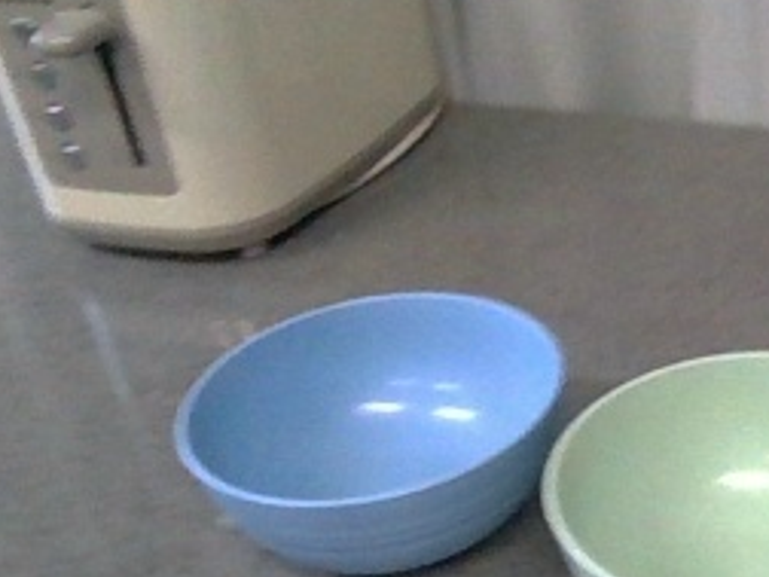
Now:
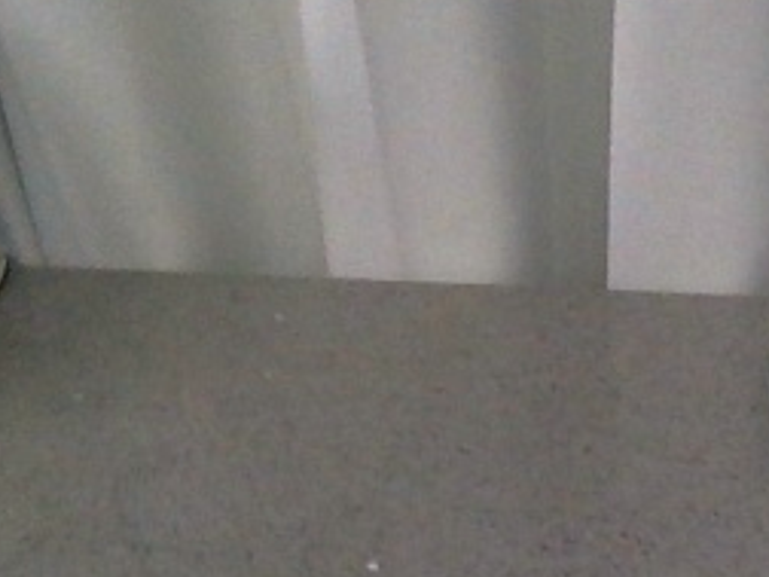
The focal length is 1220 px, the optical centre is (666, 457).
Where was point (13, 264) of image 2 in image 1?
[449, 99]
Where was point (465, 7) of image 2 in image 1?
out of view
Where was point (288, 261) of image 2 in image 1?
[661, 107]
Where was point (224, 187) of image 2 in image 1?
[617, 42]
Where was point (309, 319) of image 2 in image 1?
[676, 151]
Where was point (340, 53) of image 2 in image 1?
out of view
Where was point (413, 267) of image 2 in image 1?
[763, 114]
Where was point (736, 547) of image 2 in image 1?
out of view
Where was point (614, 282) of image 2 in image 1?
out of view
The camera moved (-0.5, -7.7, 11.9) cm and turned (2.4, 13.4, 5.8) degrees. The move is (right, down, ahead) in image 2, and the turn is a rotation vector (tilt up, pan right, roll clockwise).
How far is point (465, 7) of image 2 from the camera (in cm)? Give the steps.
In image 1: out of view, so can't triangulate
Estimated depth: about 54.5 cm
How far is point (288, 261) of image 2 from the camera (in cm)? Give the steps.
In image 1: (661, 107)
Lens distortion: small
Corrected for the turn = (661, 107) rotated by (-2.4, -13.4, -5.8) degrees = (338, 169)
Parallax in y = 169 - 261 = -92 px
Pixels from centre = 169 - 457 = -288 px
Depth = (focal length * move down - pixels from centre * move ahead) / parallax = (1220 * (-7.7) - (-288) * 11.9) / (-92) = (-9394 - (-3427.2)) / (-92) = -5966.8 / (-92) = 64.9 cm
